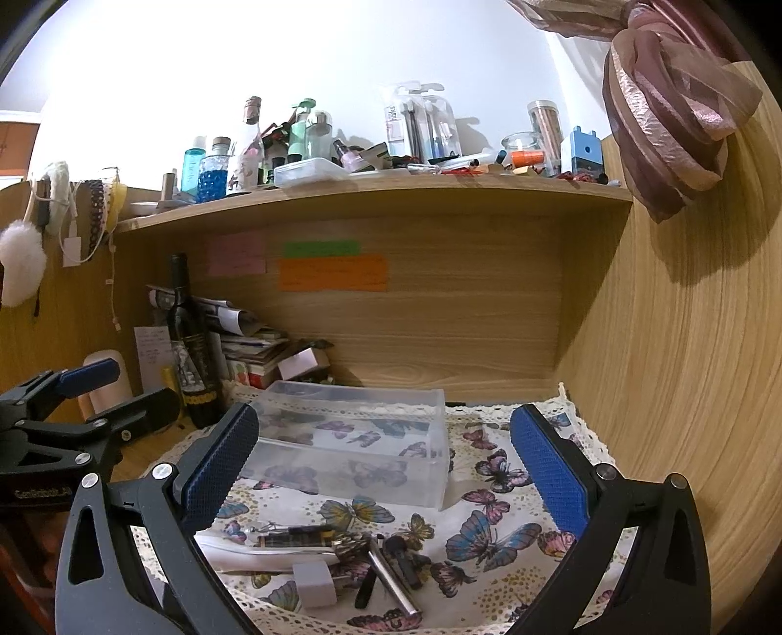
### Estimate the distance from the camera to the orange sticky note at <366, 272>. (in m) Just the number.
0.525

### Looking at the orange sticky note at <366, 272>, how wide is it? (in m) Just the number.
0.059

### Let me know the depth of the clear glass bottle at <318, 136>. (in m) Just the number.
0.381

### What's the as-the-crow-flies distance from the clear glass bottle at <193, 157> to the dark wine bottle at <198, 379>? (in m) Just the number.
0.397

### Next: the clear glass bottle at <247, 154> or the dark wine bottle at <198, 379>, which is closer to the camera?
clear glass bottle

